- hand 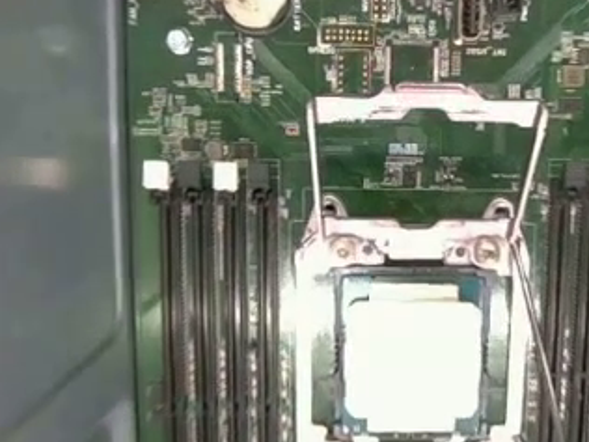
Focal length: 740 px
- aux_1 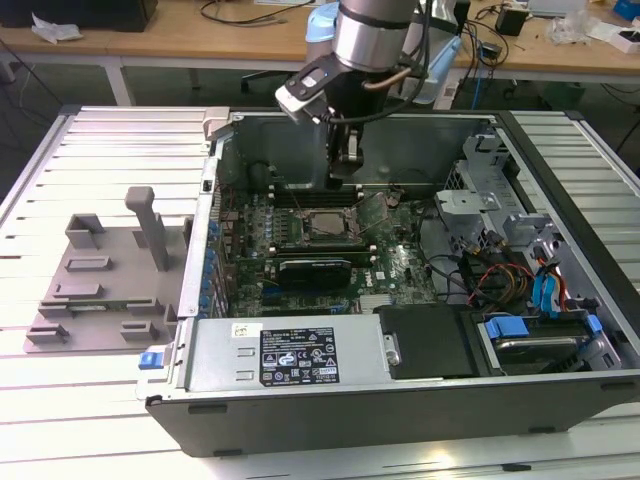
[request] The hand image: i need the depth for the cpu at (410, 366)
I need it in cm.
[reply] Approximately 23.8 cm.
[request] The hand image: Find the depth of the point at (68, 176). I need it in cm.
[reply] Approximately 20.5 cm.
